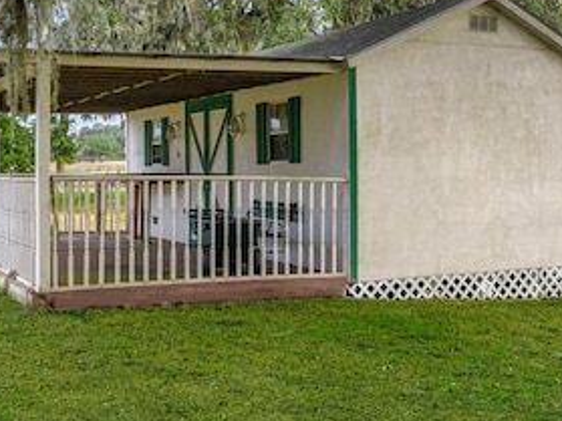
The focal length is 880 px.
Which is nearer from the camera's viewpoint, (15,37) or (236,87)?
(15,37)

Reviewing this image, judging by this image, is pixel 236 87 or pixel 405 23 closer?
pixel 405 23

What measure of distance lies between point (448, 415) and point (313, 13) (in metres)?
13.3

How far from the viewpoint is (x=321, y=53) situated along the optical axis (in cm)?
973

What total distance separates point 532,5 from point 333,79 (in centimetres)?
969

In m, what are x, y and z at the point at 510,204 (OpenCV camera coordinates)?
(2.51, -0.07, 9.52)

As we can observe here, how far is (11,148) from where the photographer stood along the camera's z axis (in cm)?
2231

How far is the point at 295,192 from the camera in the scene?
976 cm

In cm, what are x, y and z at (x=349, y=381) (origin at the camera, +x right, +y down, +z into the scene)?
(45, 111, 574)

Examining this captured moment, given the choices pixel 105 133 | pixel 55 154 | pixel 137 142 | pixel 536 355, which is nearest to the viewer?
pixel 536 355

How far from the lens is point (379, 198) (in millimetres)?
8896

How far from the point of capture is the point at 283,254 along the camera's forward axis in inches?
393

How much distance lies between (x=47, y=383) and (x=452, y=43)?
18.3 ft

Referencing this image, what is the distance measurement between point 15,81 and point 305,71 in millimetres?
2886

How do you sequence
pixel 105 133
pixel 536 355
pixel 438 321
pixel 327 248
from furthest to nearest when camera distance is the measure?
pixel 105 133 > pixel 327 248 > pixel 438 321 > pixel 536 355

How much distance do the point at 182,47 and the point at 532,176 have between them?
31.2ft

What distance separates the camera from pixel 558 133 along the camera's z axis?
973 centimetres

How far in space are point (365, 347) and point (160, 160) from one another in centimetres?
805

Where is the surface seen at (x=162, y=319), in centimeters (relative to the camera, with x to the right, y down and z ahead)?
(-104, 95, 771)

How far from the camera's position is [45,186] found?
7.99 meters

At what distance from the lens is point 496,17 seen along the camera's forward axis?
30.6ft

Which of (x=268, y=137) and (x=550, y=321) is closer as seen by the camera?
(x=550, y=321)

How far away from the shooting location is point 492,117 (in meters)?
9.36
